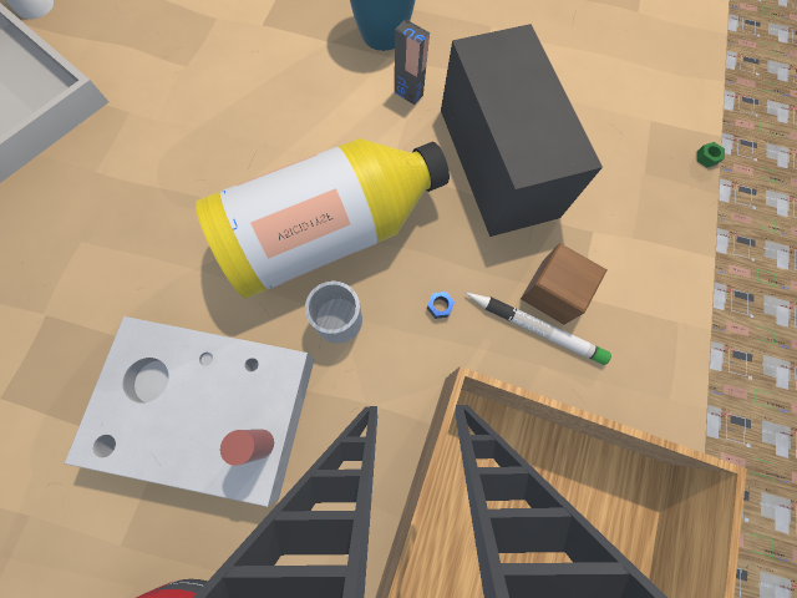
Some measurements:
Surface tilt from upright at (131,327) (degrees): 90 deg
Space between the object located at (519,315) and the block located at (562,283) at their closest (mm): 6 mm
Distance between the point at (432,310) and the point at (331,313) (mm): 69 mm
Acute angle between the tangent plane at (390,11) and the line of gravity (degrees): 6 deg
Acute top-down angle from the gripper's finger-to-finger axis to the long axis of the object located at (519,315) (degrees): 27 deg
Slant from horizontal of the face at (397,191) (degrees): 52 deg
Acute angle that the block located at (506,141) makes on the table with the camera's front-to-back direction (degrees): 21 deg
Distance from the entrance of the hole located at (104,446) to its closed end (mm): 18 mm
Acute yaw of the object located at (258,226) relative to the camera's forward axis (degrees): 60 deg
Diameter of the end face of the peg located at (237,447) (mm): 16 mm
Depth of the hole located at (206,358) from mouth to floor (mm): 3 mm
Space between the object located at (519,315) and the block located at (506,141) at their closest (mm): 48 mm
